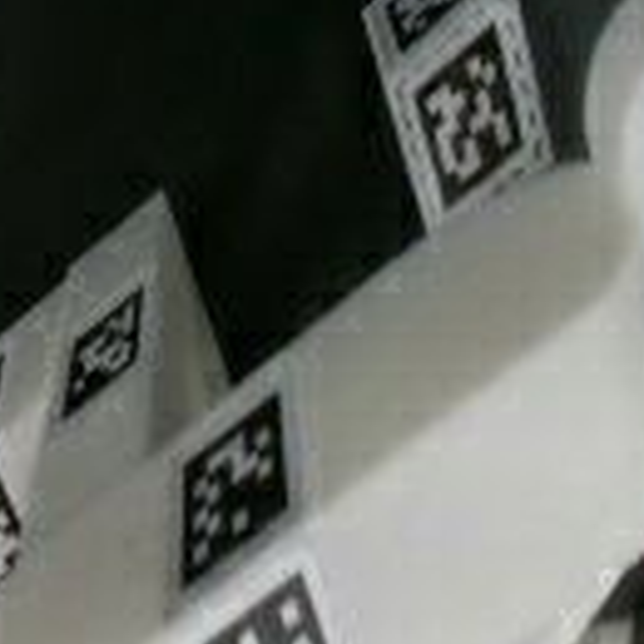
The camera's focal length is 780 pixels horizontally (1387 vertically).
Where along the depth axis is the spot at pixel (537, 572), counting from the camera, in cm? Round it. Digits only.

13

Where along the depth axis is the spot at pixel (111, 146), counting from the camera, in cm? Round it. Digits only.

20

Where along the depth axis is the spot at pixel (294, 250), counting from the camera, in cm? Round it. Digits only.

22

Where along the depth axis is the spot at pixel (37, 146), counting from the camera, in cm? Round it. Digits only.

20

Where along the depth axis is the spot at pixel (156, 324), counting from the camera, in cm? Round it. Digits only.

18

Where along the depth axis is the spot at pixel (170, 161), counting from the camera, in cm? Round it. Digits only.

21

